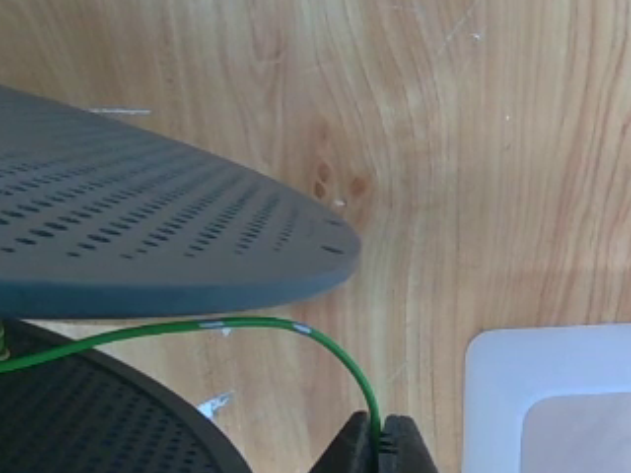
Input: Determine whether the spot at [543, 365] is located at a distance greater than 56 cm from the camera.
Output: No.
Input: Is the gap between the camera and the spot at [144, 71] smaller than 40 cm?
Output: Yes.
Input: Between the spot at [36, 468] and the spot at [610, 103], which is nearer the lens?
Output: The spot at [36, 468].
